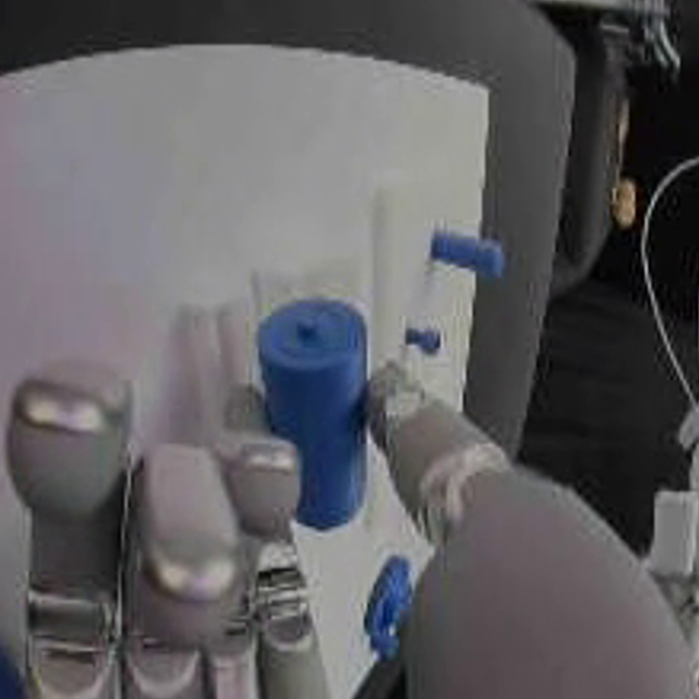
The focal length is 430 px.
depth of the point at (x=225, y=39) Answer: 5 in
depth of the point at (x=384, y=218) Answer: 9 in
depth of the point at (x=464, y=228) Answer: 12 in
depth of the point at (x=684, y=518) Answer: 9 in
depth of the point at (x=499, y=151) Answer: 14 in
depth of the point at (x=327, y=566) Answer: 10 in
